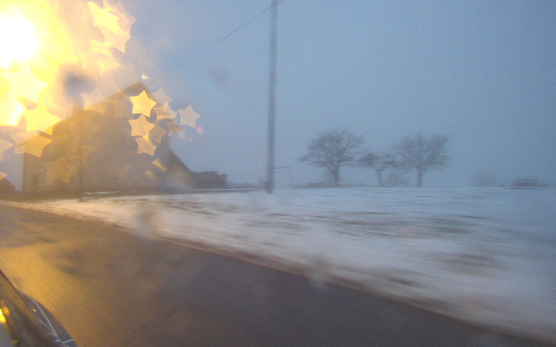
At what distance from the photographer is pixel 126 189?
93.0ft

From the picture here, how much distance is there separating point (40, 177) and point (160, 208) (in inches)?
985

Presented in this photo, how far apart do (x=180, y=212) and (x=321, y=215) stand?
16.7 ft

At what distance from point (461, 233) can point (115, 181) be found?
28.8 metres

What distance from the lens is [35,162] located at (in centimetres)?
2856

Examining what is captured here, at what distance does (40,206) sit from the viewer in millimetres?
16731

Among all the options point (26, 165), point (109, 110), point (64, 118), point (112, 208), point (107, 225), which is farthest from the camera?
point (26, 165)

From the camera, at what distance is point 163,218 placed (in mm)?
9796

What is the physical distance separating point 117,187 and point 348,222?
26427 mm

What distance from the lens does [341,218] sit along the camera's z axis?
26.0 feet

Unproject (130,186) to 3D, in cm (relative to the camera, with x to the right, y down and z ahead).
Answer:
(-1420, 131, 2869)

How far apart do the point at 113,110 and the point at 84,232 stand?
73.8 feet

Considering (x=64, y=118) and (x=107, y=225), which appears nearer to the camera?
(x=64, y=118)

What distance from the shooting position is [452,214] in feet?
29.3

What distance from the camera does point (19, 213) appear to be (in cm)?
1490

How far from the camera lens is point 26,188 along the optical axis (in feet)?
100

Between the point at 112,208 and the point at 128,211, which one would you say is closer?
the point at 128,211

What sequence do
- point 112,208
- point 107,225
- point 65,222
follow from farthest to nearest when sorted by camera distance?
point 112,208
point 65,222
point 107,225

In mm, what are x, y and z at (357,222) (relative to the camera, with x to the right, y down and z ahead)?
(2097, 1215, 7230)

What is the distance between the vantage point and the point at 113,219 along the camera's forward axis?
10.4 m

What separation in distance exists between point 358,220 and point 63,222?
1080 cm

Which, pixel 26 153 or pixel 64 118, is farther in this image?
pixel 26 153

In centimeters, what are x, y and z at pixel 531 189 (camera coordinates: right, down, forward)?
(3241, 212, 3634)
